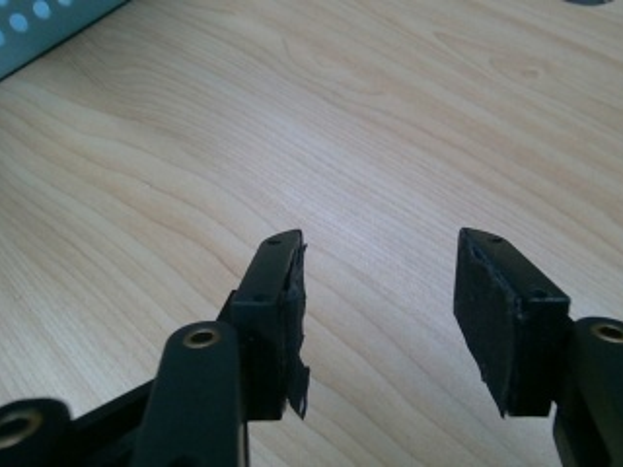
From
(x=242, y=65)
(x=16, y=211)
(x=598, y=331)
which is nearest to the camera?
(x=598, y=331)

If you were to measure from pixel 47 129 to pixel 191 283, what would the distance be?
0.134 metres

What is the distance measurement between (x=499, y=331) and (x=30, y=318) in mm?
193

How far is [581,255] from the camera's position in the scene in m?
0.176

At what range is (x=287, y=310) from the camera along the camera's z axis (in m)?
0.077

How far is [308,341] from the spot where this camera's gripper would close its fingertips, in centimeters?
7.3

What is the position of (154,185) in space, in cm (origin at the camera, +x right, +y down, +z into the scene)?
(-7.7, -2.4, 21.8)

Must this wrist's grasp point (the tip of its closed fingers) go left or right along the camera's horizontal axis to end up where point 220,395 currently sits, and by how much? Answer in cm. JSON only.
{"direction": "left", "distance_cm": 3.0}

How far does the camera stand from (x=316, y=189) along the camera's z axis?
20.7cm

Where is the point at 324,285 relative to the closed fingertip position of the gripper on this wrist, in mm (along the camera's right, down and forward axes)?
(-12, 16, 71)

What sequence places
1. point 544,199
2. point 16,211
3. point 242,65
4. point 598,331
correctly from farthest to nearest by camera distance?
point 242,65 → point 16,211 → point 544,199 → point 598,331

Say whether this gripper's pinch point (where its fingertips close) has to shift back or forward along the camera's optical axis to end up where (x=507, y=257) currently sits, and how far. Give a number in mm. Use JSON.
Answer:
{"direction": "back", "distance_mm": 30}

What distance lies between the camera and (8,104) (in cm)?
25.8

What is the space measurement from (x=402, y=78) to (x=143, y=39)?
6.55 inches

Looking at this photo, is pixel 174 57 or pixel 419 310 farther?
pixel 174 57

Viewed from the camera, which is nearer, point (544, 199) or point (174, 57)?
point (544, 199)

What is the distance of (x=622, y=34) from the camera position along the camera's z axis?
9.39 inches

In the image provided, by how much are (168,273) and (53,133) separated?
118 millimetres

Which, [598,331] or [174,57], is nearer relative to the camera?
[598,331]

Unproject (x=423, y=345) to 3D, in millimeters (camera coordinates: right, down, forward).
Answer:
(45, 45, 165)

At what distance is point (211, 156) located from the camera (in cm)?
22.3

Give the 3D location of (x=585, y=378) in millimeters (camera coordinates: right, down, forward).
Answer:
(40, 21, 59)

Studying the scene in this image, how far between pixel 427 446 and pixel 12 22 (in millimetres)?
303

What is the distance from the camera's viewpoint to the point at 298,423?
157 millimetres

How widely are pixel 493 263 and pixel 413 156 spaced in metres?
0.139

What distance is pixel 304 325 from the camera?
0.174 metres

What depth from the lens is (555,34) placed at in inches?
9.60
